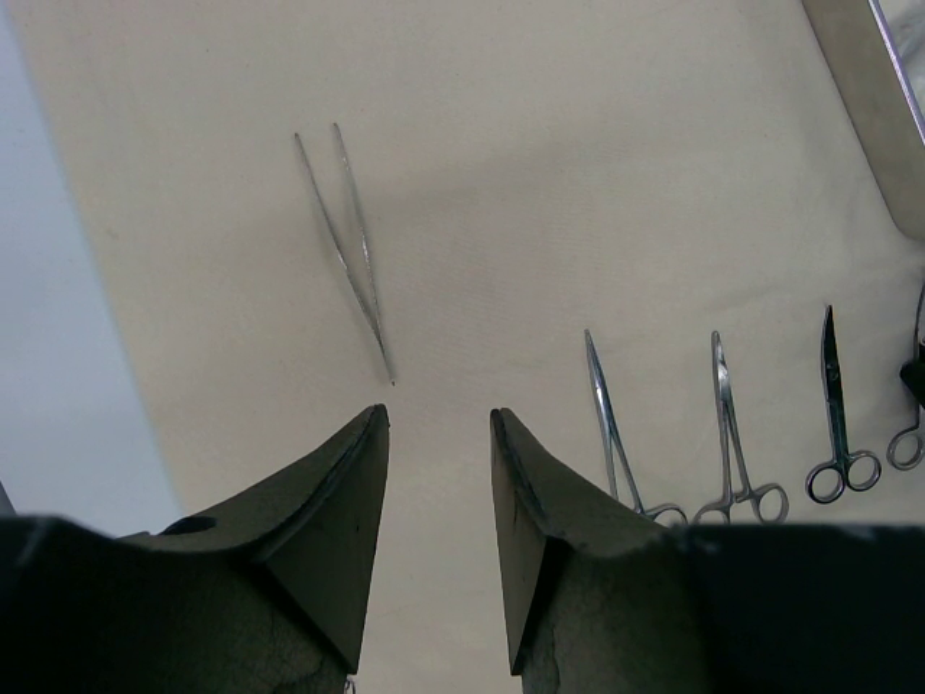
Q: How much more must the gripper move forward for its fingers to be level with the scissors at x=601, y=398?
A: 11.3 centimeters.
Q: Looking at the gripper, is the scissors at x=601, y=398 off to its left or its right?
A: Right.
